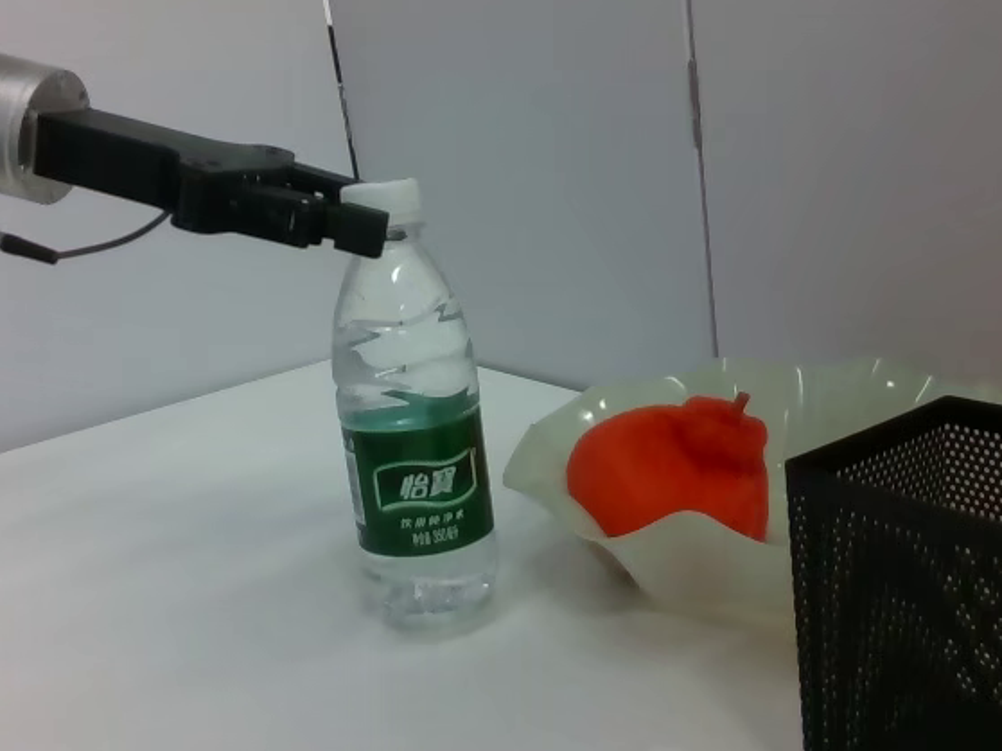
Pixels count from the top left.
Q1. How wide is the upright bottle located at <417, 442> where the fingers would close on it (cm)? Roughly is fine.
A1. about 6 cm

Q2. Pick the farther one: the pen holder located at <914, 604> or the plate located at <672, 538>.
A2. the plate

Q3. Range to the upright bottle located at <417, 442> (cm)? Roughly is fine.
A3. about 43 cm

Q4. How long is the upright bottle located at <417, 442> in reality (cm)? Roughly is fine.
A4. about 18 cm

